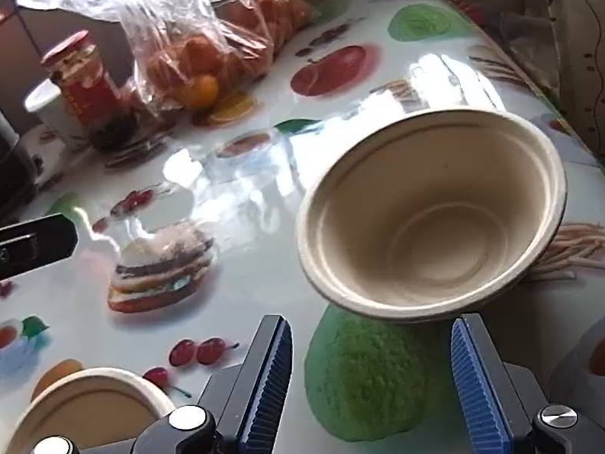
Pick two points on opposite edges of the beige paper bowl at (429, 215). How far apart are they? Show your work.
True size ≈ 12.7 cm
Edge pixels: (307, 277), (557, 152)
Size in pixels = √((557 − 307)² + (277 − 152)²) = 280 px
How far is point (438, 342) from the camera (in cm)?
21.8
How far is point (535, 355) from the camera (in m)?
0.195
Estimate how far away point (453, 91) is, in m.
0.347
